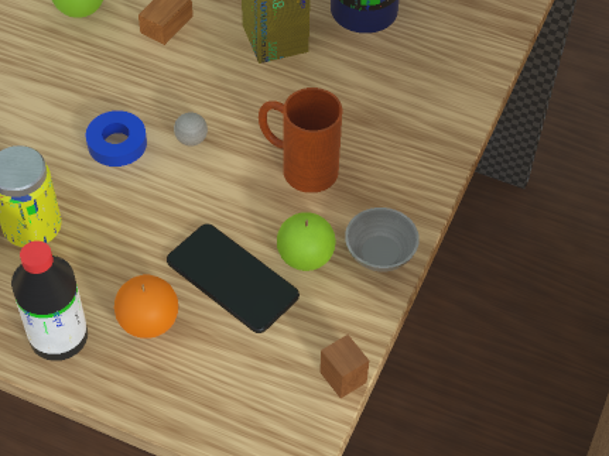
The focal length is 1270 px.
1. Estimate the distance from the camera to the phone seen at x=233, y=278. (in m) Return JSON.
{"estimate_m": 1.40}
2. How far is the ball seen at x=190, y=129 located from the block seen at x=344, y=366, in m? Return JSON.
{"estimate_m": 0.37}
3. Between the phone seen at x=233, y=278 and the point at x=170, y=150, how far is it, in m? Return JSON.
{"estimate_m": 0.20}
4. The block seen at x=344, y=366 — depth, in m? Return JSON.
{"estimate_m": 1.29}
